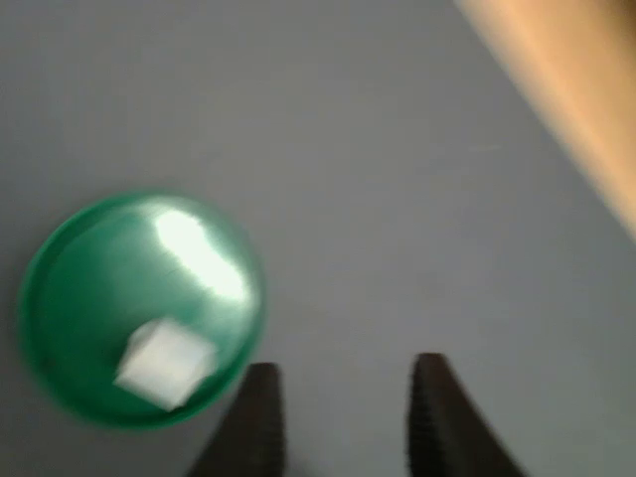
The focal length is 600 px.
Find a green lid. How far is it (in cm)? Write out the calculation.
Pixel: (137, 258)
Edge pixels: (19, 310), (263, 310)
Apparent span = 263 - 19 = 244 px
Actual span: about 8.8 cm
Distance from the camera = focal length * actual span / apparent span = 600 * 8.8 / 244 = 21.6 cm
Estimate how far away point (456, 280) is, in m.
0.262
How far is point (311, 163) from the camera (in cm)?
24.3
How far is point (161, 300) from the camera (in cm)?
23.0
